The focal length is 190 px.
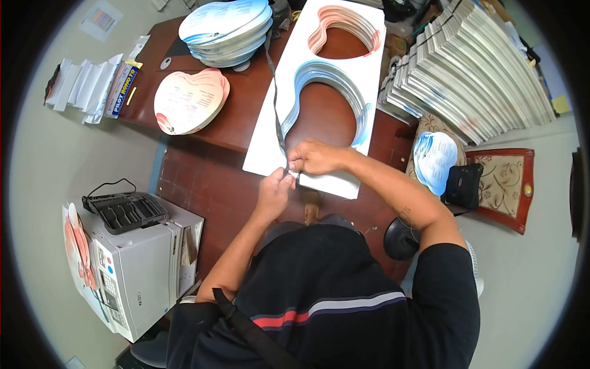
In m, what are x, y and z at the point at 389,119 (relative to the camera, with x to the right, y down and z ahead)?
(0.706, -0.573, 1.250)

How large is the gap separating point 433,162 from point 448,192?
0.185 m

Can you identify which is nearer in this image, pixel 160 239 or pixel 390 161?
pixel 160 239

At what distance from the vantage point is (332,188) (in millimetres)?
433

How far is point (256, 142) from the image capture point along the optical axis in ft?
1.435

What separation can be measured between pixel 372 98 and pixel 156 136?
1.565 meters

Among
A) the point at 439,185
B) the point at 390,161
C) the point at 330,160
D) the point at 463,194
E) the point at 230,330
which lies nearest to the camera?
the point at 230,330

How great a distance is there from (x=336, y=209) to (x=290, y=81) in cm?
110.0

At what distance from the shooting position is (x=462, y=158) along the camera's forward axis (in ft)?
2.661

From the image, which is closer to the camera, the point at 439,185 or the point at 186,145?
the point at 439,185

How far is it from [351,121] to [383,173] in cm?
31.8

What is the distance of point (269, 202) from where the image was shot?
37.7cm

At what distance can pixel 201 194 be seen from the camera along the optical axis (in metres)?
1.325

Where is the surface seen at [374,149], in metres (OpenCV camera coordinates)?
(0.634, -0.371, 1.436)

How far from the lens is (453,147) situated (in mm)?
785

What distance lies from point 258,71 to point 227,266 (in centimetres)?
61.4

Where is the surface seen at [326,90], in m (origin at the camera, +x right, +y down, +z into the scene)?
(0.095, -0.343, 0.550)

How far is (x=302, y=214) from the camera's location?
1277 millimetres

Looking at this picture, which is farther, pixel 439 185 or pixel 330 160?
pixel 439 185

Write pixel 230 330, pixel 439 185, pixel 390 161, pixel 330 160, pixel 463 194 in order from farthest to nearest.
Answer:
pixel 390 161 → pixel 439 185 → pixel 463 194 → pixel 330 160 → pixel 230 330

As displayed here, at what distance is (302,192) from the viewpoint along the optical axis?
1.293 metres

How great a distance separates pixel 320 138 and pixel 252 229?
0.348 metres

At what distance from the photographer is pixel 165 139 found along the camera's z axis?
125.8cm
